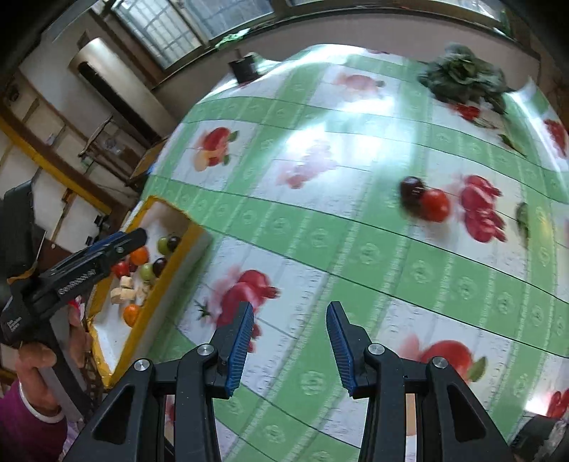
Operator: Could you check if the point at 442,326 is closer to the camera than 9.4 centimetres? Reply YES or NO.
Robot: NO
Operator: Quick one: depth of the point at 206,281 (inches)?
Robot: 9.9 inches or so.
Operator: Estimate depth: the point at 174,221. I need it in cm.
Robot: 32.2 centimetres from the camera.
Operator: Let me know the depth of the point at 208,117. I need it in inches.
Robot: Estimated at 14.0 inches.
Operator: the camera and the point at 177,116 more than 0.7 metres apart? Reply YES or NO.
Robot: YES
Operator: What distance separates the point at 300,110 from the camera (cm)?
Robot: Roughly 30.8 centimetres.
